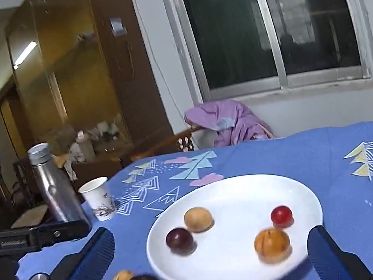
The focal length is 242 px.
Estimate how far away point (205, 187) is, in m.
0.453
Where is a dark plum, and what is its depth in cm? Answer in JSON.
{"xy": [180, 240], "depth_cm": 32.5}
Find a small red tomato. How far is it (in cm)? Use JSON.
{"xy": [281, 216], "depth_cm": 32.4}
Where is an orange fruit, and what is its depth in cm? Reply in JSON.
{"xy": [272, 244], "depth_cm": 26.7}
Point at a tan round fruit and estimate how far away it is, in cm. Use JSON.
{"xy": [198, 220], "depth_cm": 37.1}
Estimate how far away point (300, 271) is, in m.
0.261
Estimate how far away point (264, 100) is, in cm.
140.3
